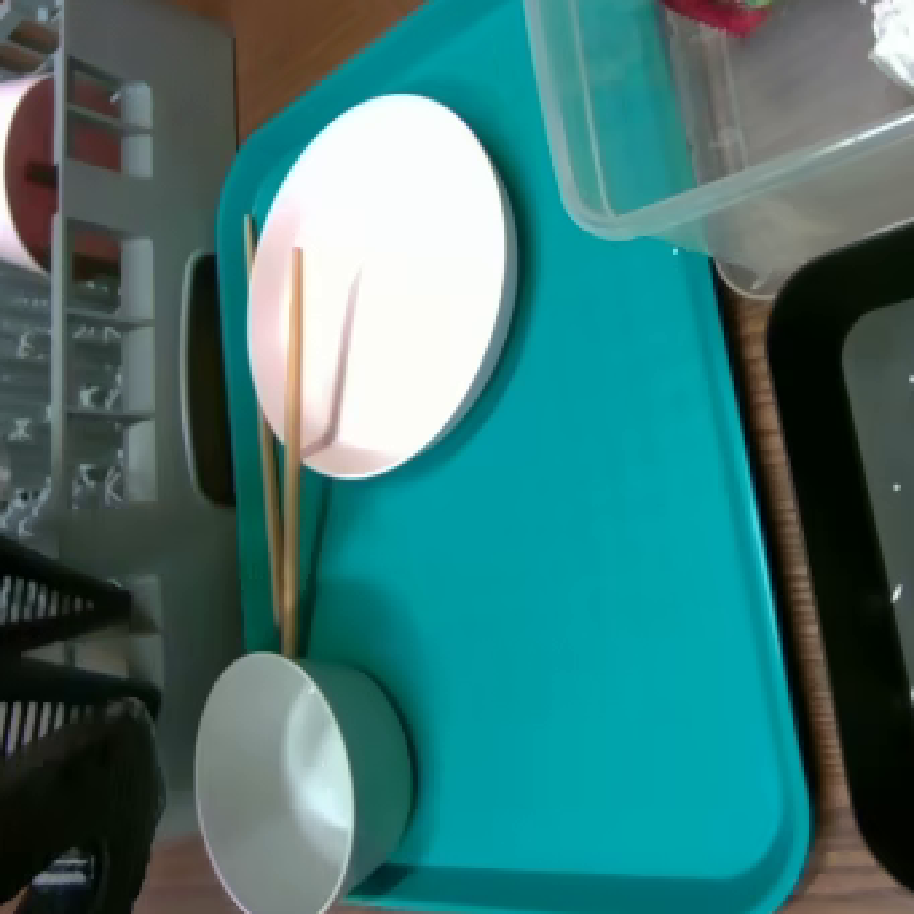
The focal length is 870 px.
the red wrapper above/below tool axis (wrist cam)	Up by 8.1 centimeters
TCP to the red wrapper along tool axis	26.9 centimeters
L/R offset from the gripper to the red wrapper	Right by 5.4 centimeters
remaining stroke from the jaw tips to the chopstick at pixel (266, 435)	36.1 centimeters
lateral correction for the chopstick at pixel (266, 435)	Left
